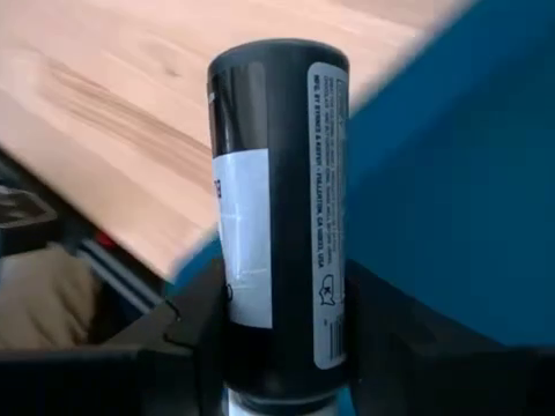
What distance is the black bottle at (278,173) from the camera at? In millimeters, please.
About 74 millimeters from the camera.
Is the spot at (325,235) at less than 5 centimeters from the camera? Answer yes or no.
No.
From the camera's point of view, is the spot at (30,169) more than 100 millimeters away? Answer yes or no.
Yes.
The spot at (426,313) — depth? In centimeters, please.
The camera is 7.1 centimeters from the spot at (426,313).
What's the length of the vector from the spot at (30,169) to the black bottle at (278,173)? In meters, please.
About 0.312 meters, straight-line.
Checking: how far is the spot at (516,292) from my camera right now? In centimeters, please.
Its depth is about 16.6 centimeters.
